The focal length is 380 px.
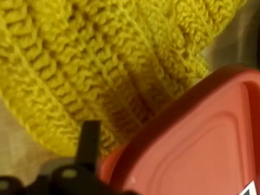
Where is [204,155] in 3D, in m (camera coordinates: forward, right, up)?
(0.221, 0.043, -0.033)

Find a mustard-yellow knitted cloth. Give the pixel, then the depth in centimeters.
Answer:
[96, 23], 19.1 centimeters

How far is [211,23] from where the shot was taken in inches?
10.57

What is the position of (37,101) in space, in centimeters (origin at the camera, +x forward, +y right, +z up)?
(18.6, -4.4, -0.2)

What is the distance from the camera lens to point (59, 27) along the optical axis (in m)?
0.180

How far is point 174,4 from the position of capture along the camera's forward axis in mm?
237

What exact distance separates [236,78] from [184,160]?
5.3 centimetres

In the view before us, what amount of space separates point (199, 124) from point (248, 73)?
0.121ft

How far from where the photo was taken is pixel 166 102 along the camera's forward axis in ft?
0.789

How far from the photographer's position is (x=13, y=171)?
0.237 metres

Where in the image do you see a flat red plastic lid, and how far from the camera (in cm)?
[201,149], 21.6 cm

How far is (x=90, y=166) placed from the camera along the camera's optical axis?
0.411ft

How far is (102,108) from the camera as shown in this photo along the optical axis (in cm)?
20.6

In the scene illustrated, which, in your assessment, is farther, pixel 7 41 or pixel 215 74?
pixel 215 74

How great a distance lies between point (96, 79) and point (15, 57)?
0.143 feet

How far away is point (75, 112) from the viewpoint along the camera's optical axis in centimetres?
20.2

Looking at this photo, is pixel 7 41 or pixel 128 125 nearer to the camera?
pixel 7 41

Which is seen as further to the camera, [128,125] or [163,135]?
[128,125]

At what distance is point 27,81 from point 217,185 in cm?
14.0
